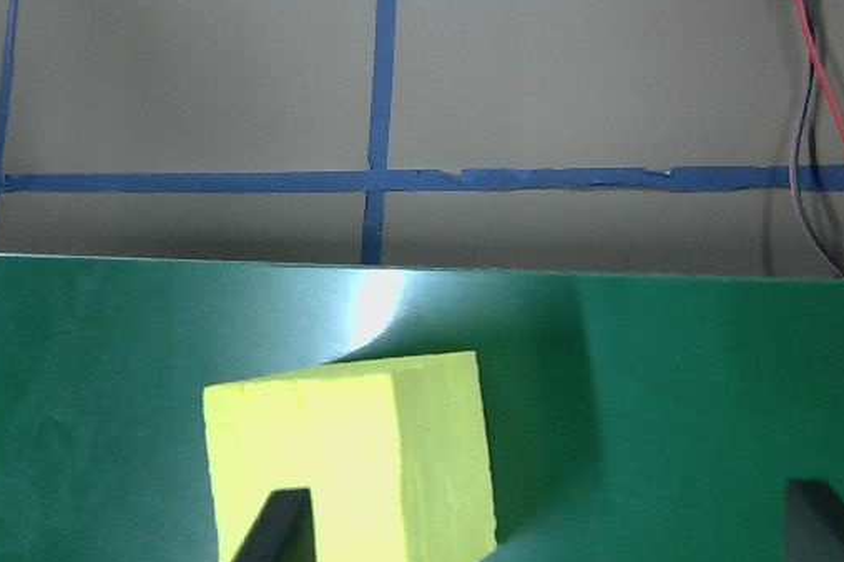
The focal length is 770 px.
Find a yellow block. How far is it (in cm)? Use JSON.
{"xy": [351, 483], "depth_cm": 20.4}
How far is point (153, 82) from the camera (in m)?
0.404
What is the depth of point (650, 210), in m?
0.309
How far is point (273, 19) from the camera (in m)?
0.382
